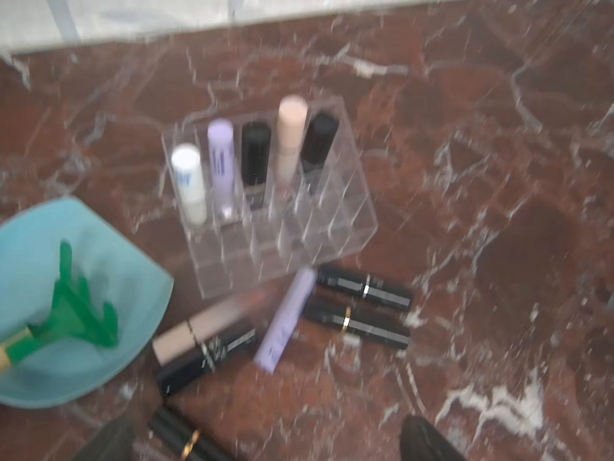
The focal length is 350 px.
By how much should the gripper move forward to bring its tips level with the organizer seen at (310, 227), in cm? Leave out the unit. 21.4
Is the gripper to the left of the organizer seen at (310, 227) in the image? Yes.
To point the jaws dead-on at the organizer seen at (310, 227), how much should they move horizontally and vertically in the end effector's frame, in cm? 4.0 to the right, 4.3 down
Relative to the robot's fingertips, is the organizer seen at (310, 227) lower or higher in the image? Higher.
